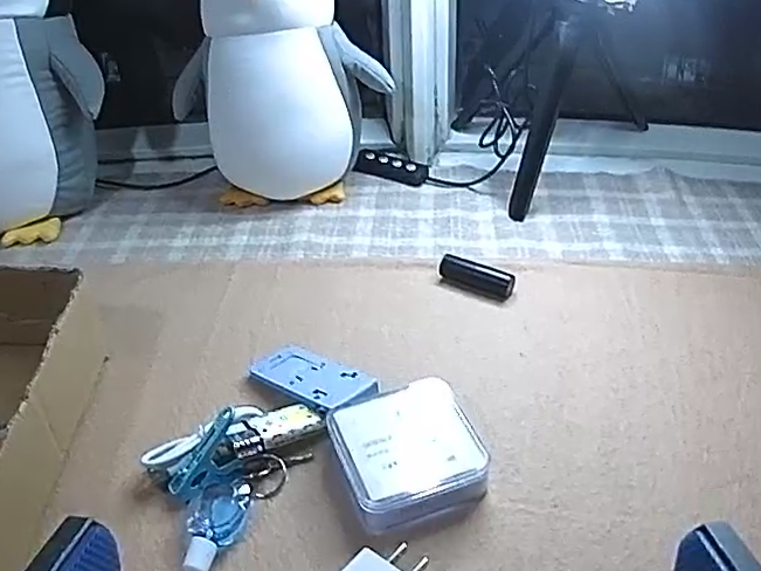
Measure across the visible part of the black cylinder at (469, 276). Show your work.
True span: about 5.5 cm
Opposite edges: (439, 266), (513, 291)
Span in the image = sqrt((513 - 439)^2 + (291 - 266)^2) = 78 px
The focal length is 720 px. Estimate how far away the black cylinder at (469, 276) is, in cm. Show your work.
Depth = focal length * true span / span in the image = 720 * 5.5 / 78 = 50.8 cm
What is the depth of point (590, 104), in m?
0.655
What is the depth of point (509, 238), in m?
0.549
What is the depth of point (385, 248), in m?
0.542
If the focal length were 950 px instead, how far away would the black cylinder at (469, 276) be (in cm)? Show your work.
Depth = focal length * true span / span in the image = 950 * 5.5 / 78 = 67.0 cm
